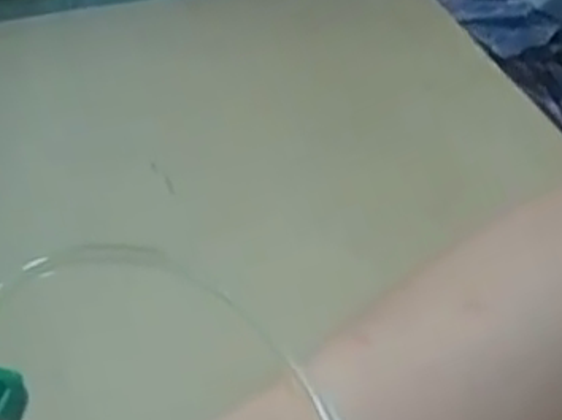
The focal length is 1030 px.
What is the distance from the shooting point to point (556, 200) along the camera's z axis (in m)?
0.40

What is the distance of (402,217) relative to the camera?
66.4 centimetres

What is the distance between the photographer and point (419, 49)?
2.193ft

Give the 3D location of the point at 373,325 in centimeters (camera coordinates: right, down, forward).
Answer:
(3.3, 4.1, 36.3)

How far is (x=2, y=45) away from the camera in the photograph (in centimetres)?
73.7

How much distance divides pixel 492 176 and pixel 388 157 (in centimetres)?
8.1

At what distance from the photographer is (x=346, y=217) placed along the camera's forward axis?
0.65m

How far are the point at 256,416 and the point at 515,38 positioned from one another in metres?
0.74

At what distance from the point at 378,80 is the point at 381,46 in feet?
0.13

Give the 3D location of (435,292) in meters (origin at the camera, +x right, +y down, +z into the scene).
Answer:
(0.057, 0.030, 0.375)

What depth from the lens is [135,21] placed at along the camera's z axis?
0.77 m

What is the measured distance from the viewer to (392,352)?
34.6 cm

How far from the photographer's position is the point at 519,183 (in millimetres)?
677

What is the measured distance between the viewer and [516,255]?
385mm

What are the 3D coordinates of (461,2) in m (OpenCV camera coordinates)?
(0.183, -0.211, 1.050)

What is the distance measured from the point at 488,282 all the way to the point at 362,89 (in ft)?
0.95
